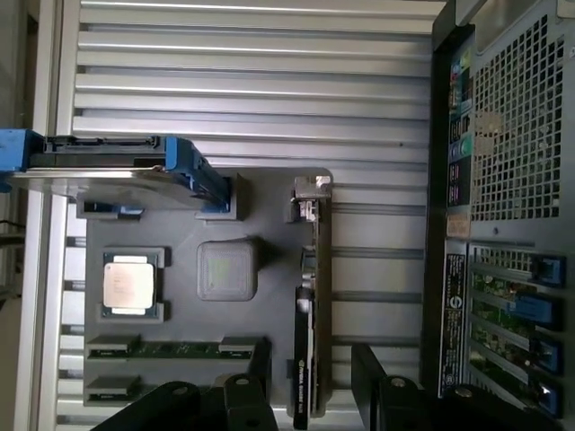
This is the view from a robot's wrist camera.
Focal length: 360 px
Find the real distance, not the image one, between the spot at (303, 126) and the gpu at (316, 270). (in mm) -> 145 mm
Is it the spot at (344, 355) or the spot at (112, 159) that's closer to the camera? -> the spot at (112, 159)
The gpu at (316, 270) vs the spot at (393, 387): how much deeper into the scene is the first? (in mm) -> 135 mm
